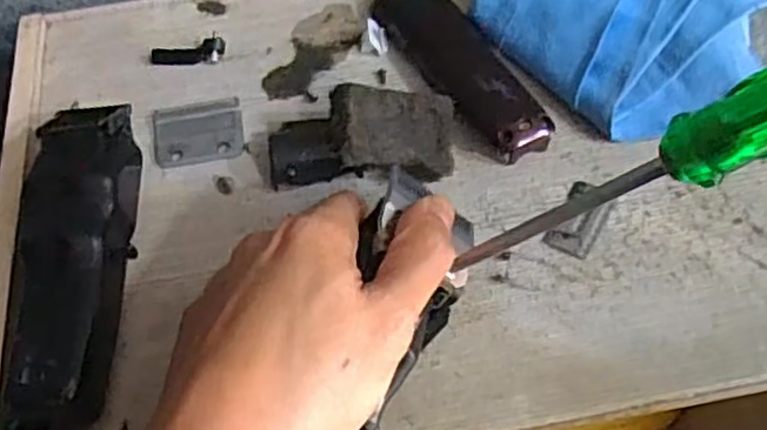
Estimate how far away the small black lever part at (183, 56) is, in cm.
43.3
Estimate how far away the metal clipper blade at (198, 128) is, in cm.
40.8
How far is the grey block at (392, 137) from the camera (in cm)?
37.9
